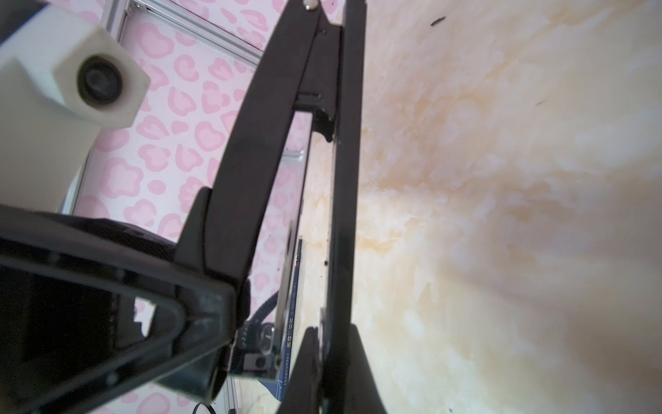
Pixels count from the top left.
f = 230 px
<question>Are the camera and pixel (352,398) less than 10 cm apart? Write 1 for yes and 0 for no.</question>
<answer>1</answer>
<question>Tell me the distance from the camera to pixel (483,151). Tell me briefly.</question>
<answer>The depth is 13.3 cm.</answer>
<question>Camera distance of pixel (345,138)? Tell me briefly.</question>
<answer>The depth is 8.0 cm.</answer>
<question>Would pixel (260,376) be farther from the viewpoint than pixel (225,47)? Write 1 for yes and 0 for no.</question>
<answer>0</answer>
